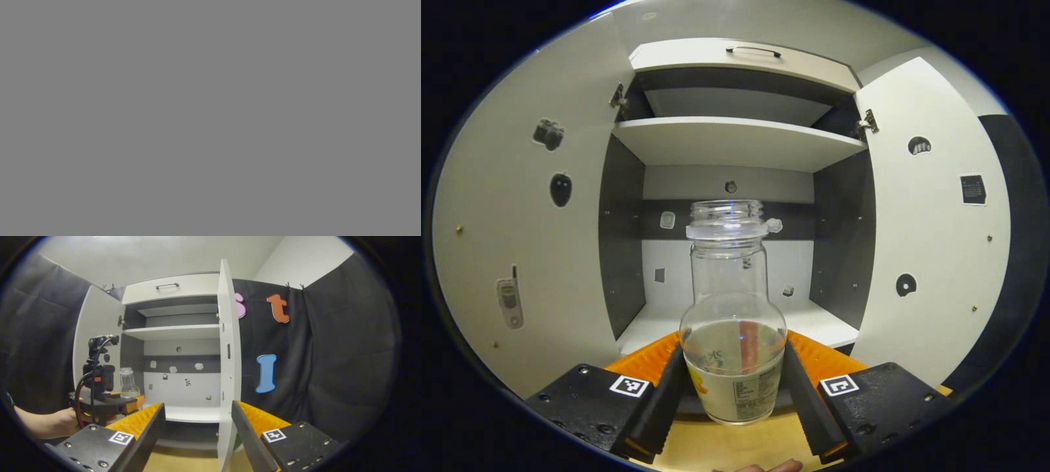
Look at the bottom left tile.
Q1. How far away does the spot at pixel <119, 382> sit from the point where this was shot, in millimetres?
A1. about 519mm

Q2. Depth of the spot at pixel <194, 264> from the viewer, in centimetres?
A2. about 194.7cm

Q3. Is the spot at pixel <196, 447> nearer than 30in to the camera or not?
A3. yes

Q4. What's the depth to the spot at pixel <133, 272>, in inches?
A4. about 71.8in

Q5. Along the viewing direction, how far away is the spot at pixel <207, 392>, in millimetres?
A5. about 806mm

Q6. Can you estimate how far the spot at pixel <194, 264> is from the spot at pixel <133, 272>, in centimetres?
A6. about 124.3cm

